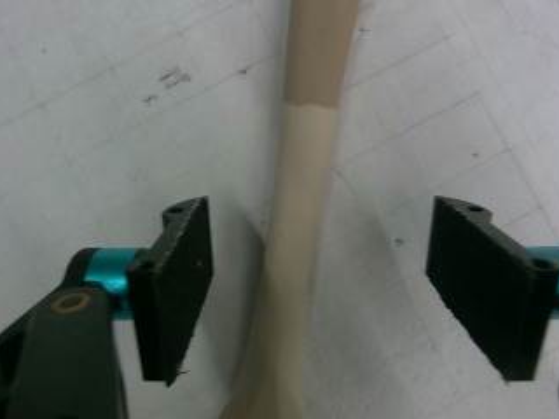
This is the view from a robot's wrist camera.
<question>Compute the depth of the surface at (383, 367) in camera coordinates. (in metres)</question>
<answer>That's 0.113 metres.</answer>
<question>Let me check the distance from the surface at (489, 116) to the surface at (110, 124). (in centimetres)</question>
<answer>It comes to 11.5 centimetres.</answer>
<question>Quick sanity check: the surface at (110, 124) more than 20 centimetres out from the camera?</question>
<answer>No.</answer>
